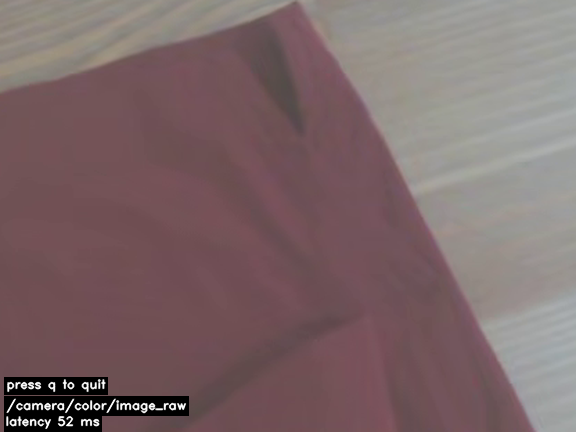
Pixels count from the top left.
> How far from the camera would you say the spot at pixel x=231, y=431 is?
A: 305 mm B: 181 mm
B
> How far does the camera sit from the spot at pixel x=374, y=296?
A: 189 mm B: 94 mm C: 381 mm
A
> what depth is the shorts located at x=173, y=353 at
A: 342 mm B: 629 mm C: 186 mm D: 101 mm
C
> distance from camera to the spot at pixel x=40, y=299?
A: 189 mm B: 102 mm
A
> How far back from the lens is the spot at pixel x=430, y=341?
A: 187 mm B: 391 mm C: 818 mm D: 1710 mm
A
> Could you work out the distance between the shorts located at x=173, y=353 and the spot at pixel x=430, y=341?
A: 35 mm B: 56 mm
B
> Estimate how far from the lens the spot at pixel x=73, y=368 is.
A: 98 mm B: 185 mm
B
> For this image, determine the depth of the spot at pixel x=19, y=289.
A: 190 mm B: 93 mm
A
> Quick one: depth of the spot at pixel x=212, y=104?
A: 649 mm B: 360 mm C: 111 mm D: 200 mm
D
